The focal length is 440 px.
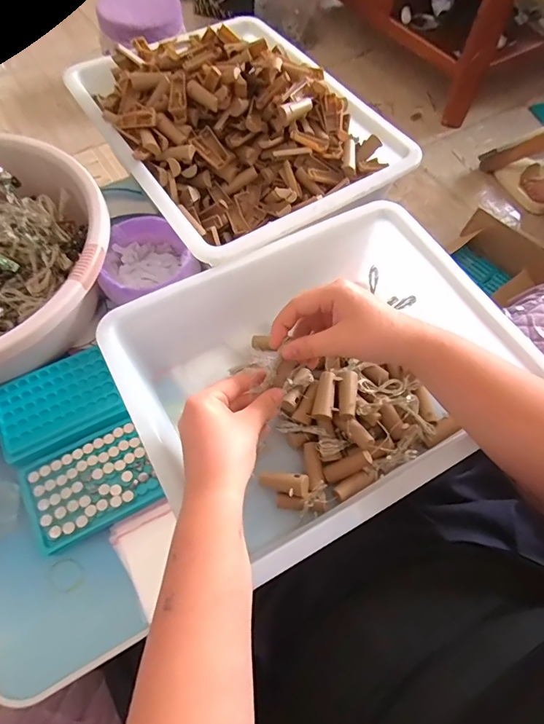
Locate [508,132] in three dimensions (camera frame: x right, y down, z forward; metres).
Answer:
(0.852, -0.826, 1.567)

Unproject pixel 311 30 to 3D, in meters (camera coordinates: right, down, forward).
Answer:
(0.161, -1.371, 1.800)

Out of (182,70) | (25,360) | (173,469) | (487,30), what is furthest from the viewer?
(487,30)

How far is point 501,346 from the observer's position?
451mm

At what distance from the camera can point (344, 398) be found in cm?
45.5

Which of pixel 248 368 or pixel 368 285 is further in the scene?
pixel 368 285

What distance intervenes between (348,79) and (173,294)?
6.198 ft

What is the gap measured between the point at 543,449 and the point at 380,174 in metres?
0.359

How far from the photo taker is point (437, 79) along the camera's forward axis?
5.489ft

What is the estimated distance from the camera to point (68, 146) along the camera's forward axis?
1.484m

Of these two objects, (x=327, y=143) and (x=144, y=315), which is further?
(x=327, y=143)

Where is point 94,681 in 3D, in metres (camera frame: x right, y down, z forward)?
(-0.191, 0.344, 0.468)

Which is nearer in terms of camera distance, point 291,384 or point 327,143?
point 291,384

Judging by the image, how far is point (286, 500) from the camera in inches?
17.39

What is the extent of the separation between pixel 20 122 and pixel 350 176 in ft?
5.048

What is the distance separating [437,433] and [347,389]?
11.4cm

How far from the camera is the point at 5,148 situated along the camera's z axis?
52.1 cm

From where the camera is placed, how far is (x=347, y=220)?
52.8 centimetres

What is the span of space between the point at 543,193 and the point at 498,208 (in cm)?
15.7

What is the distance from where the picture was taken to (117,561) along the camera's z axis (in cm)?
43.2

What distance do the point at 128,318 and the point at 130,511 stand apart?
19.6 cm

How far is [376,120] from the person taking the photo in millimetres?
569

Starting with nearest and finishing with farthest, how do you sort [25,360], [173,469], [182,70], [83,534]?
1. [173,469]
2. [83,534]
3. [25,360]
4. [182,70]
